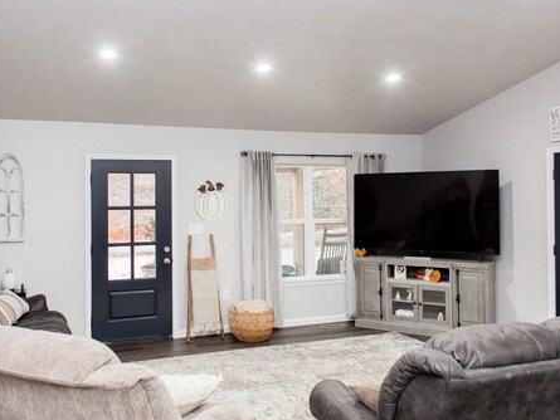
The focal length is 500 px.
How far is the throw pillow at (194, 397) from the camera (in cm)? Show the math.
Edge pixels: (161, 379), (222, 379)
Real span ~ 25.3 cm
Span in the image = 222 - 161 = 61 px
Distance from the camera = focal length * real span / span in the image = 500 * 25.3 / 61 = 207.4 cm
